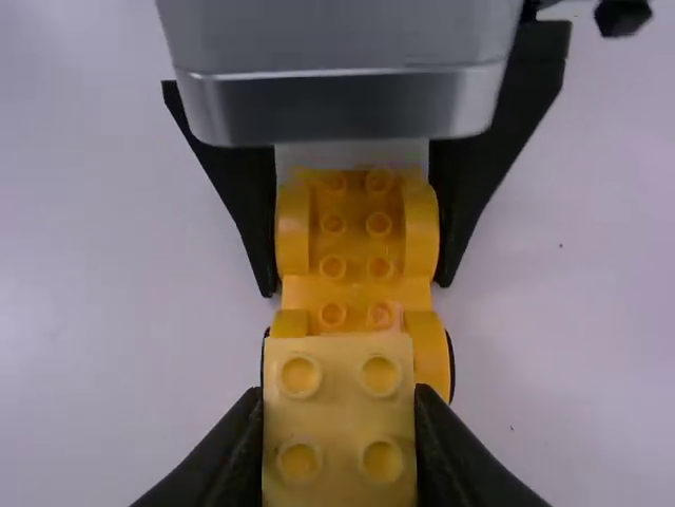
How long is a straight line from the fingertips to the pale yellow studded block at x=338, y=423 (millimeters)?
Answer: 7 mm
